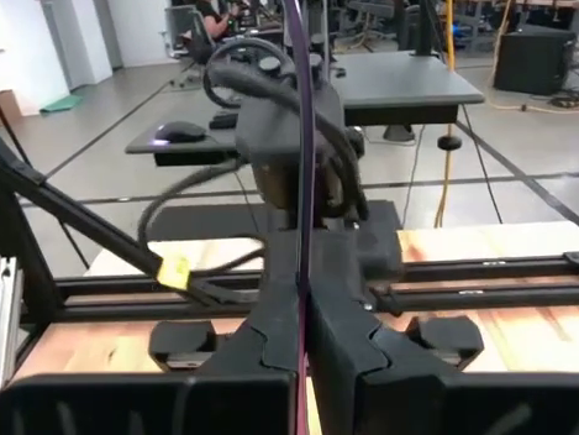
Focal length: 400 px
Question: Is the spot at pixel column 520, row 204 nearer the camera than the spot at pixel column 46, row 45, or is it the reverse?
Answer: the spot at pixel column 520, row 204

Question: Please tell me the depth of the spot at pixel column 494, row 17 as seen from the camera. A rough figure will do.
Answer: approximately 4.7 metres

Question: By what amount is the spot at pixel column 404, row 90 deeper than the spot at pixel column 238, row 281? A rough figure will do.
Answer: approximately 0.3 metres

